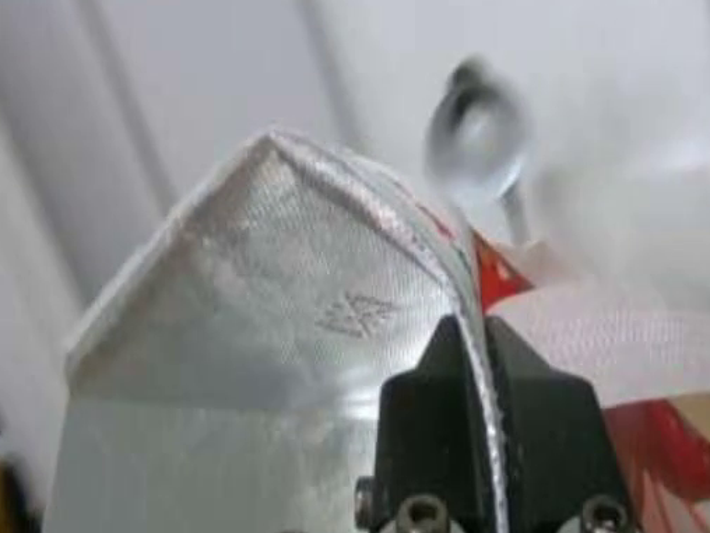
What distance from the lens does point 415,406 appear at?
11.1cm

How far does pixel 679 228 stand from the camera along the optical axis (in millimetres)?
940

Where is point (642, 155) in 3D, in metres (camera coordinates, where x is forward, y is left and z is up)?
(0.959, -0.418, 0.120)

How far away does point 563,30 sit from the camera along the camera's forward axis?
1007 millimetres

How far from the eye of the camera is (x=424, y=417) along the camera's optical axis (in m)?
0.11

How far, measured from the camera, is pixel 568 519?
90 millimetres

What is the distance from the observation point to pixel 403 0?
1296 mm

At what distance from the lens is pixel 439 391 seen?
0.11 metres

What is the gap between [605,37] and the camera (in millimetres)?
946

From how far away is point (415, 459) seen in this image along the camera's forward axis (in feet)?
0.33

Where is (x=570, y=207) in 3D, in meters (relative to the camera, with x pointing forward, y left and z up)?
(1.126, -0.366, 0.073)

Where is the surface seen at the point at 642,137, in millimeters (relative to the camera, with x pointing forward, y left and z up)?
(947, -412, 138)
